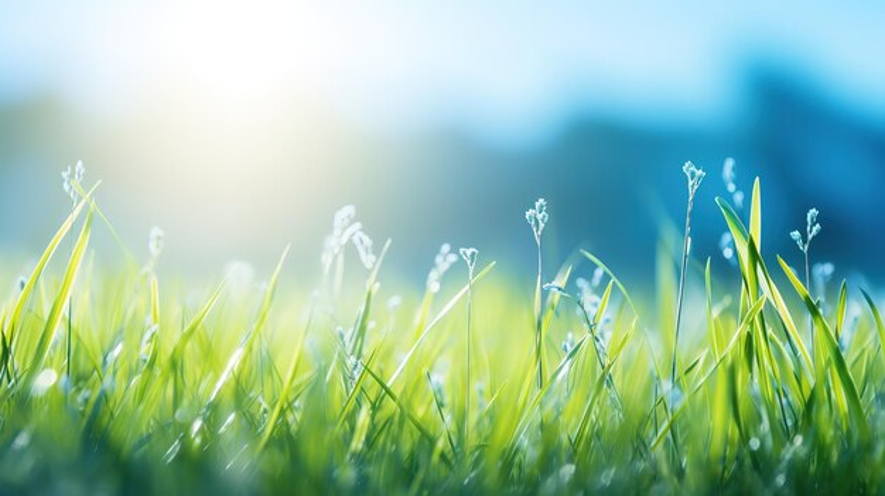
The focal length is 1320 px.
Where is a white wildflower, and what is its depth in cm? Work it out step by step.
Position in the image: (340, 235)
Endpoints: (324, 269), (352, 205)
Apparent span = √((352 - 324)² + (269 - 205)²) = 70 px
Physical span ≈ 3.1 cm
Depth = focal length · physical span / apparent span = 1320 · 3.1 / 70 = 58.5 cm
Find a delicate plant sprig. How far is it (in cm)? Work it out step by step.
Position in the image: (72, 191)
Endpoints: (67, 392), (78, 160)
Apparent span = √((78 - 67)² + (392 - 160)²) = 232 px
Physical span ≈ 10.6 cm
Depth = focal length · physical span / apparent span = 1320 · 10.6 / 232 = 60.3 cm
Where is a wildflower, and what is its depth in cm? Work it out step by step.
Position in the image: (684, 264)
Endpoints: (670, 380), (693, 166)
Apparent span = √((693 - 670)² + (380 - 166)²) = 215 px
Physical span ≈ 9.5 cm
Depth = focal length · physical span / apparent span = 1320 · 9.5 / 215 = 58.3 cm
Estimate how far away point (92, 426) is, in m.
0.554
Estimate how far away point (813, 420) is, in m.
0.555
